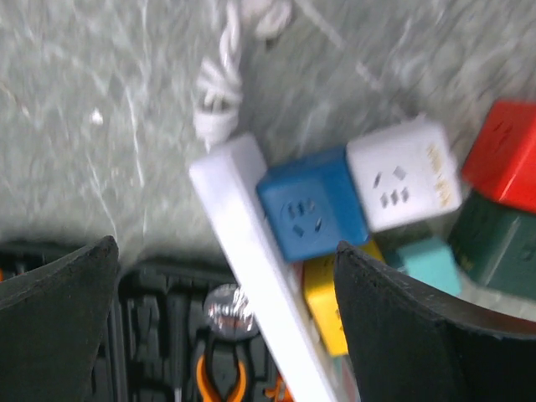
Question: If this photo were turned upside down, would the dark green cube at pixel [521, 251] show up to the left or right of the blue cube at pixel [306, 188]?
Answer: left

Question: In a coordinate system for this image where y increases upward, would the blue cube at pixel [306, 188] get a higher y value than the dark green cube at pixel [521, 251]?
Answer: yes

Question: From the camera's view, which side of the gripper, left or right, is opposite the side the blue cube at pixel [306, 188] is on?
Answer: left

